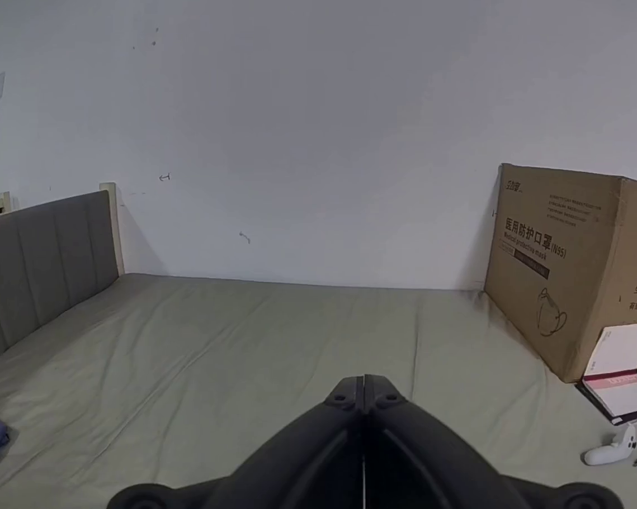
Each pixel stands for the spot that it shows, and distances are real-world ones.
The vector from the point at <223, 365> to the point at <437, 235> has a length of 82.8 centimeters.
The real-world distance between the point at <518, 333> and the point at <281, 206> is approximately 88.5 centimeters.
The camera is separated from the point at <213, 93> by 101.6 centimeters.
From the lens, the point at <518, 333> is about 80.3 centimeters away.
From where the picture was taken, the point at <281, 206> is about 110.9 centimeters away.
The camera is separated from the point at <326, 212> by 110.0 centimeters.
